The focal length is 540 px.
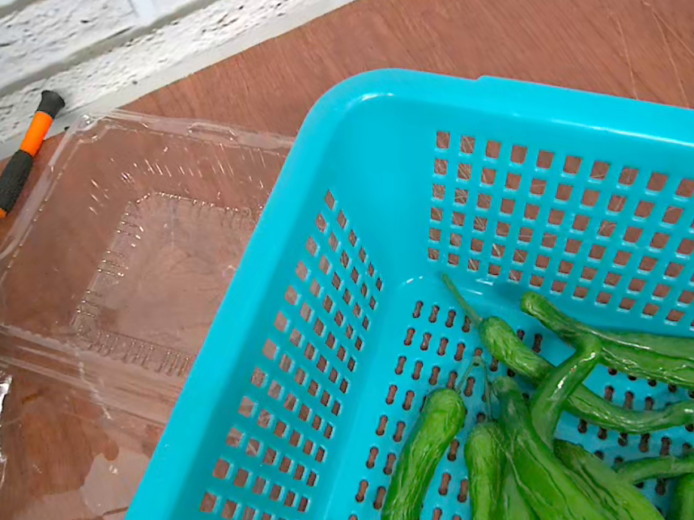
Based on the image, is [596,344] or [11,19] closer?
[596,344]

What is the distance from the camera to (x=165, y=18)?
41.4 cm

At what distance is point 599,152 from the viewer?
0.195 meters

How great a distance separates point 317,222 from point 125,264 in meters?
0.173

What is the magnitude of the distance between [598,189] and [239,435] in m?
0.159

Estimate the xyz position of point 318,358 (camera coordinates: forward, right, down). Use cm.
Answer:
(22.7, -1.1, 3.9)

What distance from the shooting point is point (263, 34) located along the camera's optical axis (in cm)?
44.3

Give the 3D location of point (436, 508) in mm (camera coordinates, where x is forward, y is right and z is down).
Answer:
(235, 41, 104)

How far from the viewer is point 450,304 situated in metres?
0.280

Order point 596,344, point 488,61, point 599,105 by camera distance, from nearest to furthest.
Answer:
point 599,105, point 596,344, point 488,61

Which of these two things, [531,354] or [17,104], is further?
[17,104]

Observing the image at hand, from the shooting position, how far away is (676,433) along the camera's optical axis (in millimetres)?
231

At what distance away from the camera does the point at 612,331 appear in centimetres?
25.2

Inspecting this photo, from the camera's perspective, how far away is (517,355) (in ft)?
0.789

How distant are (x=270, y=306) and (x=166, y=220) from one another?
0.586 ft

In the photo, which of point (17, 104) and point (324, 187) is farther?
point (17, 104)

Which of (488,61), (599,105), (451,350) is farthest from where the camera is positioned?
(488,61)

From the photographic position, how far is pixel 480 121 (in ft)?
0.680

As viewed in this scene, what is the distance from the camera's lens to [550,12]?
0.383m

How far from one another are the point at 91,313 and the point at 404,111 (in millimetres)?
218

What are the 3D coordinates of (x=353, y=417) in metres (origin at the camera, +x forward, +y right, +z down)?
(0.260, 0.004, 0.072)

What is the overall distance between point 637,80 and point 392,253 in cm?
20.8

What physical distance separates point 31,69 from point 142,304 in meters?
0.198
